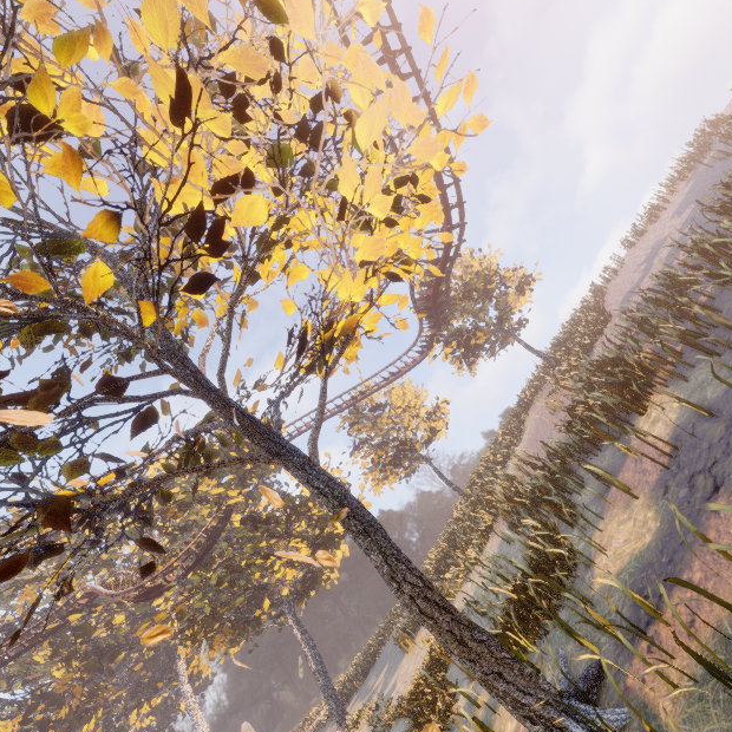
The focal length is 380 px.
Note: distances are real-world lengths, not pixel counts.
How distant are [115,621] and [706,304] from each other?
4254 centimetres

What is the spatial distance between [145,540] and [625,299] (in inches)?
962

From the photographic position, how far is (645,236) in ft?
91.6

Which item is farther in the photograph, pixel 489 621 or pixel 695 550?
pixel 489 621

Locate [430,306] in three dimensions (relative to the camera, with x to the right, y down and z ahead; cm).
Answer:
(380, -355, 2230)

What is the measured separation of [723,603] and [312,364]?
21.4 feet

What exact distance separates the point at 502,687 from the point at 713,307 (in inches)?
400

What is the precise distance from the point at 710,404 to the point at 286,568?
937 inches

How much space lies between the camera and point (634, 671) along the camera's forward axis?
15.9 feet

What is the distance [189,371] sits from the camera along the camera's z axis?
5.71 meters

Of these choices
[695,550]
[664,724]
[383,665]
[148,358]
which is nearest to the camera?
[664,724]

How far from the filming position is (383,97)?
392 centimetres

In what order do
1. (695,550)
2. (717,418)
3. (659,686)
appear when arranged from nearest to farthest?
(659,686), (695,550), (717,418)

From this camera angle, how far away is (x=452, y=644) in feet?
16.0

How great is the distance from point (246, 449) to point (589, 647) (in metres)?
26.0

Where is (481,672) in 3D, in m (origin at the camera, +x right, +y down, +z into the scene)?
(1.45, 3.85, 4.81)

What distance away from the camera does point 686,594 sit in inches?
189

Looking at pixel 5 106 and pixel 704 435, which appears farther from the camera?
pixel 704 435

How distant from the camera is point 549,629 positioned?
7415mm

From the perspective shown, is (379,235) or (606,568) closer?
(379,235)

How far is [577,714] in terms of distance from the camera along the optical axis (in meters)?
4.71

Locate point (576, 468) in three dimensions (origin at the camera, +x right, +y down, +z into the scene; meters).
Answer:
(6.78, 3.27, 12.20)

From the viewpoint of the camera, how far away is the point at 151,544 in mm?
5915
